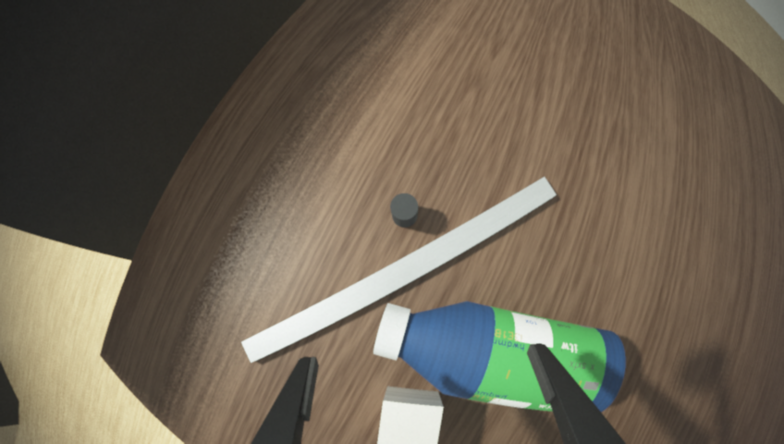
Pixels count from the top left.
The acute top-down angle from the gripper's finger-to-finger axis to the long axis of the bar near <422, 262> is 26°.
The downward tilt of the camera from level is 75°.
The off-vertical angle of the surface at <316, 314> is 90°.
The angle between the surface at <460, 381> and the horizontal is 32°.
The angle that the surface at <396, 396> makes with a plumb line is 0°.
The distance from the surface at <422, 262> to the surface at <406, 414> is 4 inches.
